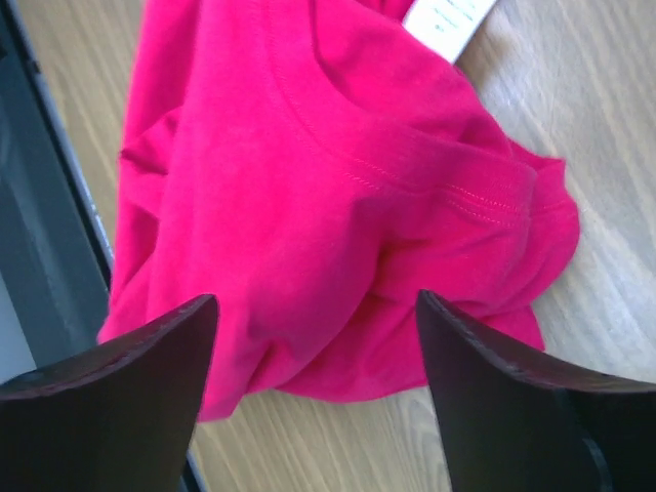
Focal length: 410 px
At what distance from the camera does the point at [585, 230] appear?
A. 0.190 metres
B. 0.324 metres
A. 0.190 metres
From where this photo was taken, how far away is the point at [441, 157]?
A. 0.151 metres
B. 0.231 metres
A. 0.151 metres
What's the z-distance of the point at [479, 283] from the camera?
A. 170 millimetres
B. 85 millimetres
A. 170 millimetres
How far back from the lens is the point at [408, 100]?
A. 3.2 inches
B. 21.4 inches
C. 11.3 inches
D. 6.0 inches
D. 6.0 inches
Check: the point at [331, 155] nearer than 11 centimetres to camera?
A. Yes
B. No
B. No
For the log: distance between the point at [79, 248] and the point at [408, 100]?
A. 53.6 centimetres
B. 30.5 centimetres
B. 30.5 centimetres
